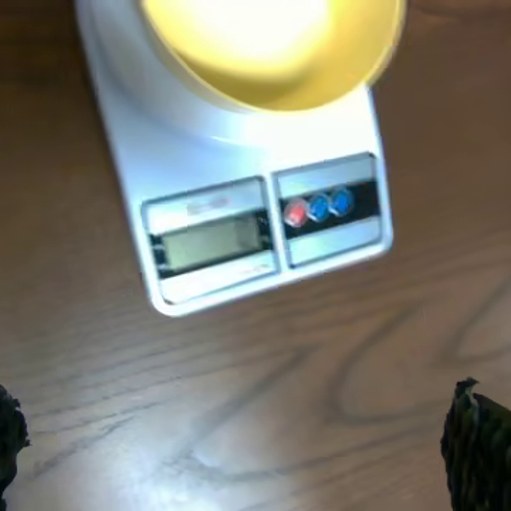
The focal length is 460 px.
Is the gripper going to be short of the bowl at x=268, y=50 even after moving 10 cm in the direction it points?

yep

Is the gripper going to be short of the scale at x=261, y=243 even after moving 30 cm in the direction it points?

nope

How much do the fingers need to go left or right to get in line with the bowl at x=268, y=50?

Best guess: 0.6 in right.

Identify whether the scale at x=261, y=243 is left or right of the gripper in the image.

Right, judging by the image.

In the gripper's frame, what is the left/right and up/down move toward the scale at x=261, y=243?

You'd move 0.6 in right and 1.3 in down.

